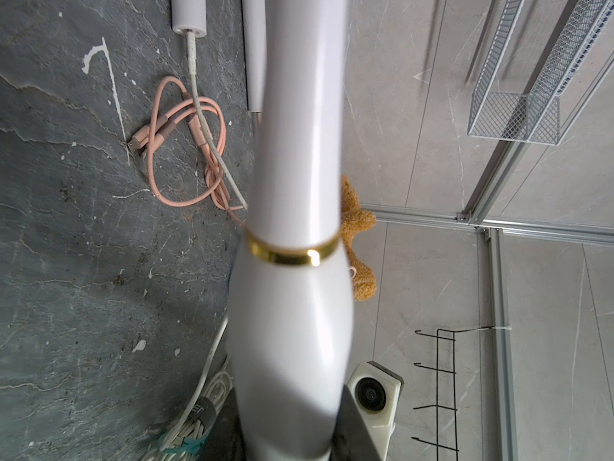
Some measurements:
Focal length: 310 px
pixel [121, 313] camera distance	0.207m
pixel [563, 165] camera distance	0.698m
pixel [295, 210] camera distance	0.046m
